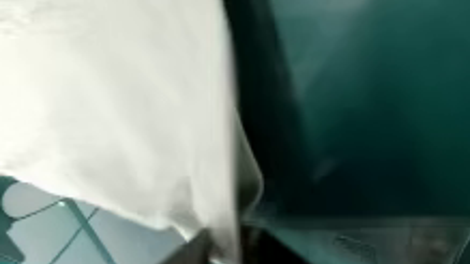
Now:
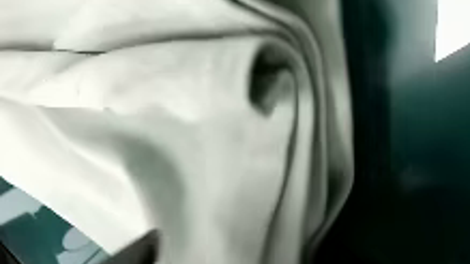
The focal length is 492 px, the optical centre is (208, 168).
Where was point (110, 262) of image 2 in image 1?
on the gripper
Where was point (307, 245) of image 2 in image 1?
moved
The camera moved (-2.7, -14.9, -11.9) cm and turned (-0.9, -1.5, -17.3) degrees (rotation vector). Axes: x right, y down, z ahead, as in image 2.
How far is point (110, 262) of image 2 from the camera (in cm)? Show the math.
In image 1: it moves with the camera, so can't triangulate
Depth by eye: about 13.7 cm
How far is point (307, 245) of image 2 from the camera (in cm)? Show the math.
In image 1: it moved, so can't triangulate
Depth by eye: about 13.9 cm
